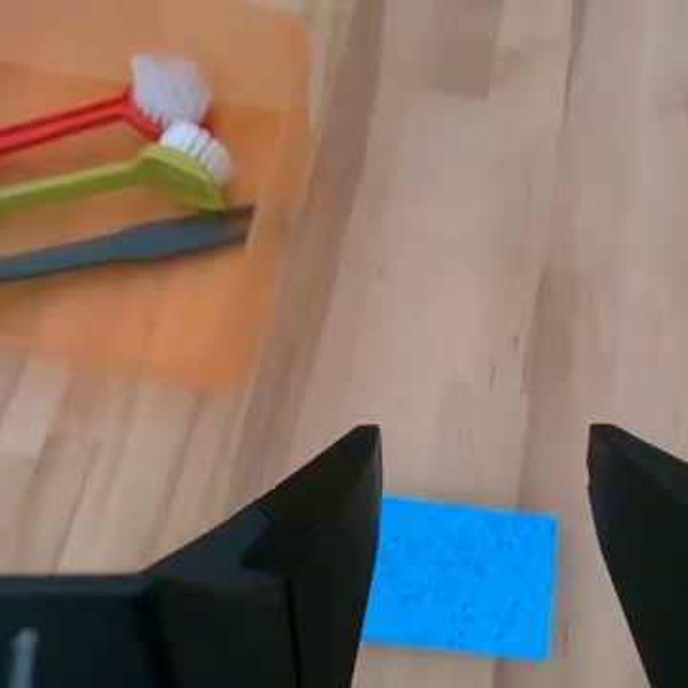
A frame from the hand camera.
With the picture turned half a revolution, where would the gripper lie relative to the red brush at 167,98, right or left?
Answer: left
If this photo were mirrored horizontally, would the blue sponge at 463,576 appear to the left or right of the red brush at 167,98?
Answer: left
